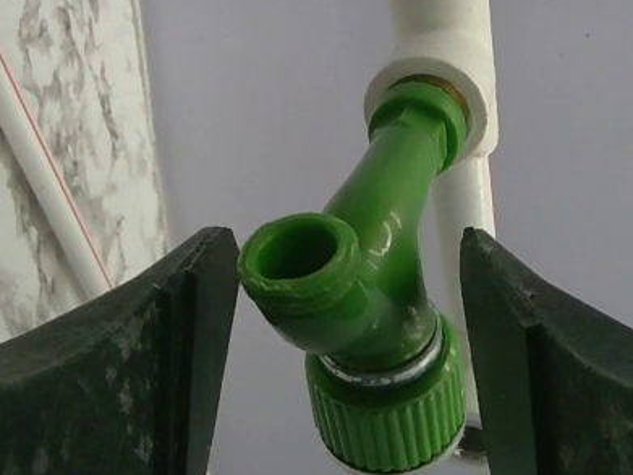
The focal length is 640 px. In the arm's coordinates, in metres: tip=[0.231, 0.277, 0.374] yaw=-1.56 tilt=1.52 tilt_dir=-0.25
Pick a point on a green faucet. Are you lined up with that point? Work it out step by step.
Green faucet: at (332, 274)
Where the gripper would land if lowered straight down: (342, 232)
Gap right in the image ≈ -0.040 m
Gap up in the image ≈ -0.021 m
Image right, in the arm's axes = (cos(yaw), sin(yaw)) = (cos(-1.56), sin(-1.56)) = (0.011, -1.000)
Image up, in the arm's axes = (-sin(yaw), cos(yaw)) = (1.000, 0.011)
Move = gap right · image right + gap up · image up = -0.040 · (0.011, -1.000) + (-0.021) · (1.000, 0.011) = (-0.021, 0.040) m
Goal = tip + move = (0.231, 0.277) + (-0.021, 0.040) = (0.210, 0.317) m
Distance to move = √((-0.021)² + 0.040²) = 0.045 m
Lined up (within 0.02 m)? 0.045 ≥ 0.02, so no
